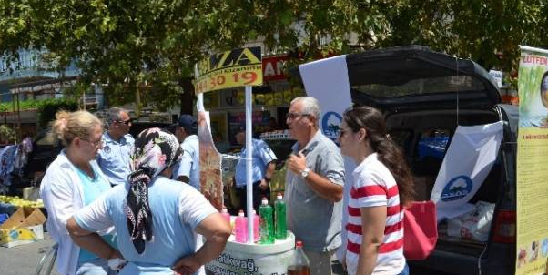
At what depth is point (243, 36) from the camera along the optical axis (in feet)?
26.5

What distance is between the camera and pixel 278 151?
9.07m

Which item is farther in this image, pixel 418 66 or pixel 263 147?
pixel 263 147

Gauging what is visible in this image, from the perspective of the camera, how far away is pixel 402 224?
2.72 m

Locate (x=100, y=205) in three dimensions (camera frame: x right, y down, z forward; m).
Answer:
(-0.80, 0.31, 2.40)

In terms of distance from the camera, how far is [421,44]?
26.9ft

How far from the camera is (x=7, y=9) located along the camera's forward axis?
9.89 m

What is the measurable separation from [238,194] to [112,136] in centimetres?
186

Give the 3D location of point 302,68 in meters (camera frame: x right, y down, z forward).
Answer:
(0.27, -0.65, 4.86)

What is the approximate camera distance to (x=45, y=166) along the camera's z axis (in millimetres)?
12965

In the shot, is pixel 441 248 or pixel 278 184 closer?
pixel 441 248

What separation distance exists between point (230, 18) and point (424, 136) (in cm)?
332

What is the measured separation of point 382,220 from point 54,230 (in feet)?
6.12

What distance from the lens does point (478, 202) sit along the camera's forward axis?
485 cm

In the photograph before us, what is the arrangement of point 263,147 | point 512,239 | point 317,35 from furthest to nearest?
1. point 317,35
2. point 263,147
3. point 512,239

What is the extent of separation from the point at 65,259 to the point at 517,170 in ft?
10.7

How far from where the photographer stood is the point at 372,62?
447 cm

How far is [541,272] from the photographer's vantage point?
4.33 metres

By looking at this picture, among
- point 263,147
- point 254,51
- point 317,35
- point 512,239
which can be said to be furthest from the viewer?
point 317,35

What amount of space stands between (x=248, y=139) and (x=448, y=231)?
2292 mm

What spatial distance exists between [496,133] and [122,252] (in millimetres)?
3190

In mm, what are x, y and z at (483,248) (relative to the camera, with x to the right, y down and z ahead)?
(1767, 931, 4344)

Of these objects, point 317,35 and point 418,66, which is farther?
point 317,35
